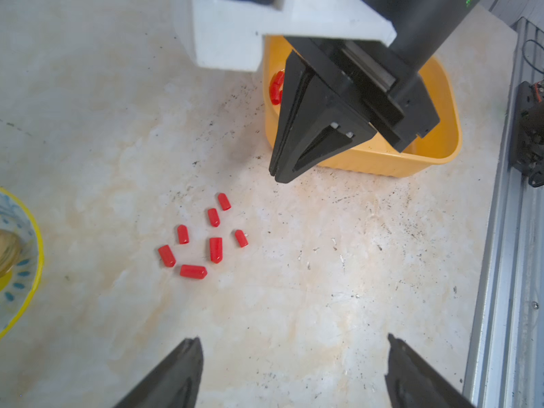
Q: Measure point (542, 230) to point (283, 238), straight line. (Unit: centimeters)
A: 42.0cm
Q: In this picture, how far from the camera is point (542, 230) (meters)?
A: 0.331m
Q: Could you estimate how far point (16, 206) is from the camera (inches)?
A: 6.6in
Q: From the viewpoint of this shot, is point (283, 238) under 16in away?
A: yes
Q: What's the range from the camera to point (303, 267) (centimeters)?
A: 24.6cm
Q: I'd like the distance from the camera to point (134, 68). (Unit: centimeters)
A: 27.8cm
